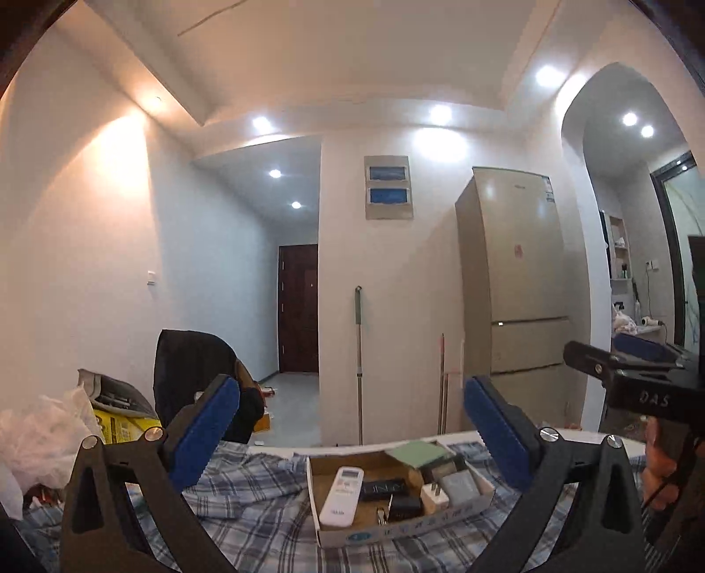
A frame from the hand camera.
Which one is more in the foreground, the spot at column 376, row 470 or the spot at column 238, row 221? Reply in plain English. The spot at column 376, row 470, it seems.
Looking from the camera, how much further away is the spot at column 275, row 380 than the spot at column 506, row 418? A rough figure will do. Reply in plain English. Around 3.8 meters, I think.
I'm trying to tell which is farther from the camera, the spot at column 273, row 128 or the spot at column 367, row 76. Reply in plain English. The farther one is the spot at column 273, row 128.
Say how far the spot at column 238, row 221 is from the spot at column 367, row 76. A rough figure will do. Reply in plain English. Estimated: 2.3 meters.
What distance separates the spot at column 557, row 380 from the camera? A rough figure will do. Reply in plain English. I'd estimate 1.1 meters.
